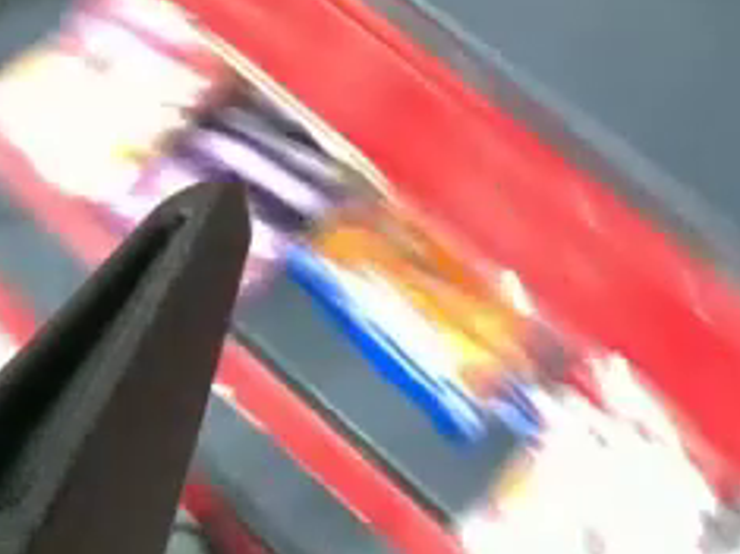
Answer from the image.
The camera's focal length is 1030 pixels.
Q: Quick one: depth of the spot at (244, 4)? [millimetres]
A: Close to 295 millimetres.
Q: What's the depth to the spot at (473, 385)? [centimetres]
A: 62.9 centimetres from the camera.
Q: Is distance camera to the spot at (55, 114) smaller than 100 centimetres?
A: yep
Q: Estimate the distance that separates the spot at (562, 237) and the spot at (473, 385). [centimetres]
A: Close to 38.4 centimetres.
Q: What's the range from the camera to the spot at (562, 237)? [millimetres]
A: 254 millimetres, roughly.
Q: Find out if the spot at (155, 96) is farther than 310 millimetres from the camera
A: yep
